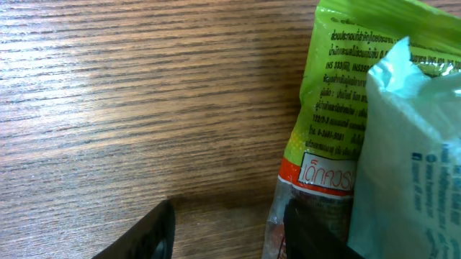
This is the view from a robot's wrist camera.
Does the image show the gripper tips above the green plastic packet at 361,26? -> No.
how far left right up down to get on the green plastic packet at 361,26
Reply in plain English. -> Needs 47 millimeters to the right and 69 millimeters up to point at the green plastic packet at 361,26.
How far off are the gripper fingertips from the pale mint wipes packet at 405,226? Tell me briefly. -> roughly 59 millimeters
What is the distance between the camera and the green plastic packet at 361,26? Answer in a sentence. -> I'd say 82 millimeters.
